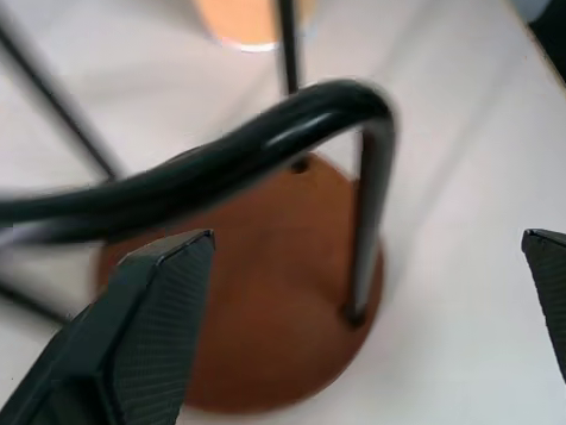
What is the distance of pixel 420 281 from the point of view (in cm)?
17.6

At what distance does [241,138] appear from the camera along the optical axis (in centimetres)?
6.4

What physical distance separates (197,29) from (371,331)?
17.7cm

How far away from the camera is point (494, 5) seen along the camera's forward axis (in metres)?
0.241

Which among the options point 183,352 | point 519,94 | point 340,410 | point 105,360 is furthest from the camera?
point 519,94

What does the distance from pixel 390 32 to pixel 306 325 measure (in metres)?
0.158

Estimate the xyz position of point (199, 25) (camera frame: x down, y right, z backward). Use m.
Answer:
(-0.098, -0.043, -0.248)

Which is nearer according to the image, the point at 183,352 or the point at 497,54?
the point at 183,352

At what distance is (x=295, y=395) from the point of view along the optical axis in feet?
0.513

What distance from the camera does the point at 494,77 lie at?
0.219 metres

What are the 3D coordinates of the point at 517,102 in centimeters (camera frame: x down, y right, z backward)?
(-5.2, 11.1, -21.2)

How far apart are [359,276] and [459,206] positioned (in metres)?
0.071

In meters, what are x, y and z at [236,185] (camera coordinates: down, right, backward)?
(-0.004, -0.006, -0.064)

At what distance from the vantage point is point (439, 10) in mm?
242

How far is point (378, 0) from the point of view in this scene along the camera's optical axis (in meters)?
0.248

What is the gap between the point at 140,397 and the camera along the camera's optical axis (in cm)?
6.7

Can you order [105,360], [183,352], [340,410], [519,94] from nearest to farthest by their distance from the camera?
[105,360] < [183,352] < [340,410] < [519,94]

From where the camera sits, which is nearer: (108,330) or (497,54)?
(108,330)

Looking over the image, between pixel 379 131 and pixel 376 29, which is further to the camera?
pixel 376 29

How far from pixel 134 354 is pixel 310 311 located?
106 mm

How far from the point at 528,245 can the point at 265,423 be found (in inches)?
4.12

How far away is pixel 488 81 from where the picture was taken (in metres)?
0.218

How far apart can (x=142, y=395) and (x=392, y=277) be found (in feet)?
0.412
